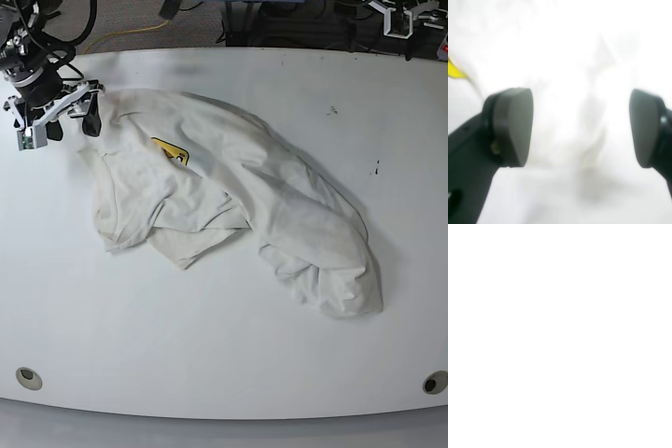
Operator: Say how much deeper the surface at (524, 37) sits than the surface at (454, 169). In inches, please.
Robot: 5.0 inches
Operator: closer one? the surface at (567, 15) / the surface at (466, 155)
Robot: the surface at (466, 155)
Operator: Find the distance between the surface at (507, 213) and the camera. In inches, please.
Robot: 8.1 inches
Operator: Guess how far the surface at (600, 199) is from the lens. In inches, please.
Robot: 7.5 inches
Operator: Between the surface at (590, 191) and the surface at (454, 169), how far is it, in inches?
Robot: 6.1 inches
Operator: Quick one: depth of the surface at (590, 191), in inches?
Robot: 7.5 inches
